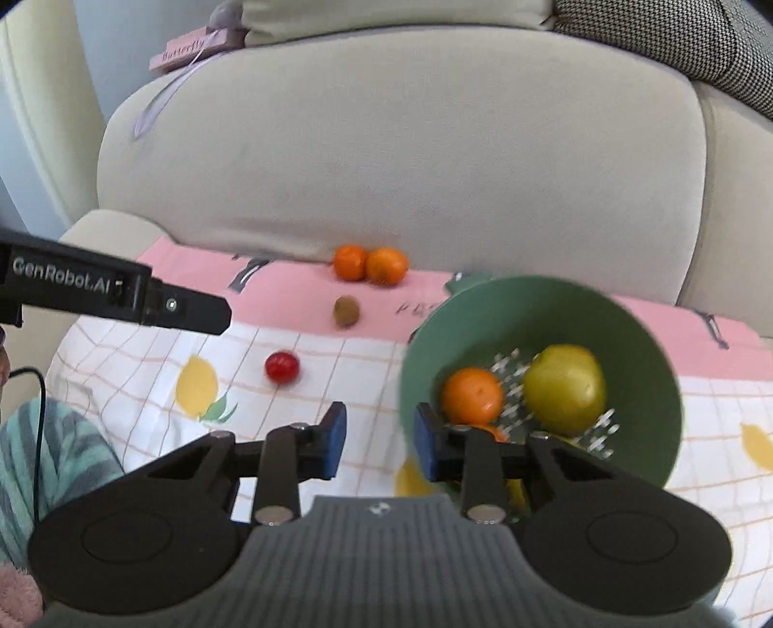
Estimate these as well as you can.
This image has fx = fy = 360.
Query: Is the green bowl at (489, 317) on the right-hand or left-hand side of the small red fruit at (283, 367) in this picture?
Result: Right.
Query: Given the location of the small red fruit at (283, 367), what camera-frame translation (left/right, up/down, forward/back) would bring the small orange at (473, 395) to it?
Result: 14.9 cm left, 1.4 cm up and 5.3 cm forward.
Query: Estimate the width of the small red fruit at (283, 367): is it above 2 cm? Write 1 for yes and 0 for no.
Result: 1
